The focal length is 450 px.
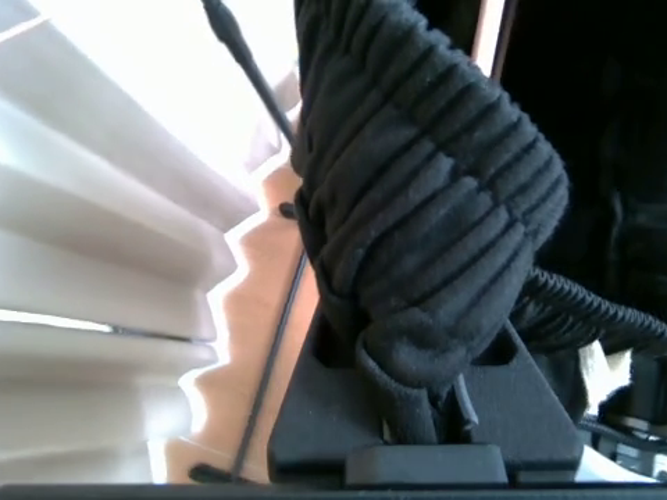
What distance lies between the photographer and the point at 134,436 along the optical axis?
1.030 metres

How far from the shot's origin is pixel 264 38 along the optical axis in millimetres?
1099

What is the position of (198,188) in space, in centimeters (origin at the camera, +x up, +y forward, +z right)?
(14.4, 105.9, -31.0)

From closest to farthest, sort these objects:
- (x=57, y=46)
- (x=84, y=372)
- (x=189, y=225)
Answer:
1. (x=57, y=46)
2. (x=84, y=372)
3. (x=189, y=225)

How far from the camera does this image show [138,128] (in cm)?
85.9

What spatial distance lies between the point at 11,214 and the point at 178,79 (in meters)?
0.394

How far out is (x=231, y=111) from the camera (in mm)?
1072

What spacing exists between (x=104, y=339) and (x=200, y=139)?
1.518ft

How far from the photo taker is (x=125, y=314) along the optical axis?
94.8 cm

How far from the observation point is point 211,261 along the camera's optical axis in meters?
1.197

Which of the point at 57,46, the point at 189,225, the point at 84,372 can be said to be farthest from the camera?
the point at 189,225

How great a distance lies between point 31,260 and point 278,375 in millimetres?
703

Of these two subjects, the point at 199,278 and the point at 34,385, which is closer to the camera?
the point at 34,385

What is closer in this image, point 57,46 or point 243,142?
point 57,46

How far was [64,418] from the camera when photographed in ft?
2.766

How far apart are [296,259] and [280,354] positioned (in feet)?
0.922

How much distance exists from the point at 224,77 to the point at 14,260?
0.560 m

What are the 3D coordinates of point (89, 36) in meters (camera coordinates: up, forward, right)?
(0.332, 0.719, -0.377)

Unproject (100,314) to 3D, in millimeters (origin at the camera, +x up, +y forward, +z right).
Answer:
(-122, 884, -441)

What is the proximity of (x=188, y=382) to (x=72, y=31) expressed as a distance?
2.897 feet

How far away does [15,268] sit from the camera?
711mm

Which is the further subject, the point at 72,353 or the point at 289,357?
the point at 289,357

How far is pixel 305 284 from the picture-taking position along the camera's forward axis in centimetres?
130.8
